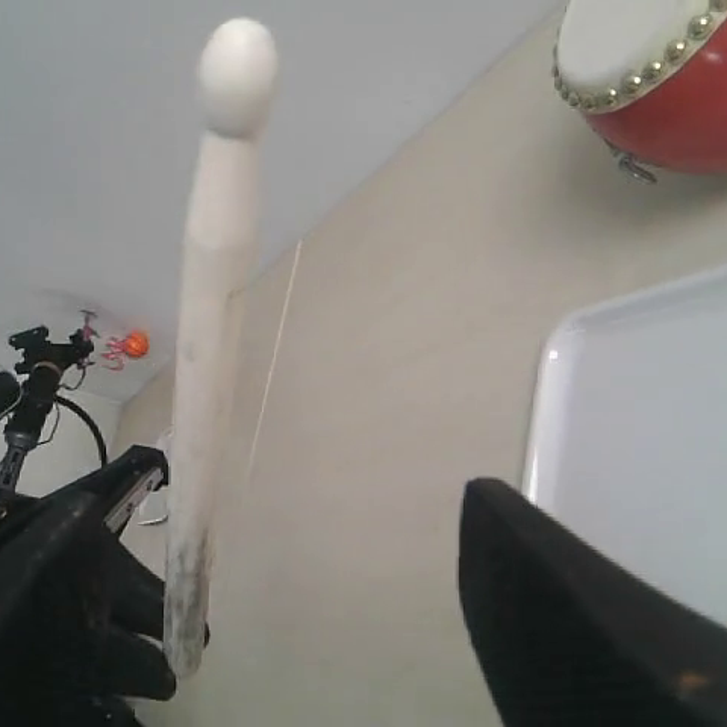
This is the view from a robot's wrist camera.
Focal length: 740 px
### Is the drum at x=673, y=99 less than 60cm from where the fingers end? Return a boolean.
True

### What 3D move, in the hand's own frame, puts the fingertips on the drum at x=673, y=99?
18.1cm right, 5.5cm up, 24.8cm forward

